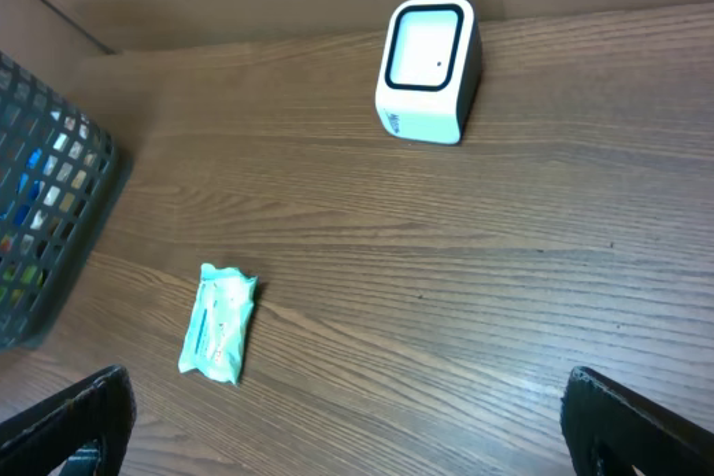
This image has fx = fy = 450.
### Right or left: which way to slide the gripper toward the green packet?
left

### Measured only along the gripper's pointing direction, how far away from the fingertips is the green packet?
about 31.6 centimeters

